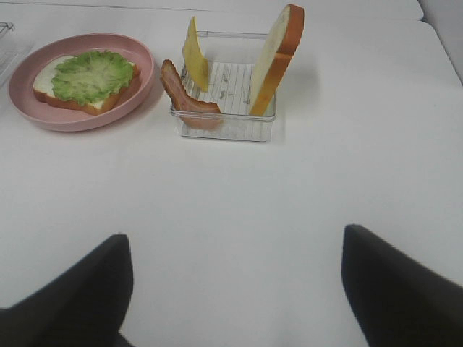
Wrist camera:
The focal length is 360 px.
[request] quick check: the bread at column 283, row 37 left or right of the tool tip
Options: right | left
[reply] right
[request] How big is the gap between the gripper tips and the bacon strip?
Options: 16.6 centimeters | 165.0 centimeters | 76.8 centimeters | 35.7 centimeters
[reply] 35.7 centimeters
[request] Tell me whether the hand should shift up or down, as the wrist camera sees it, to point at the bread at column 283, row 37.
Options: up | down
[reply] up
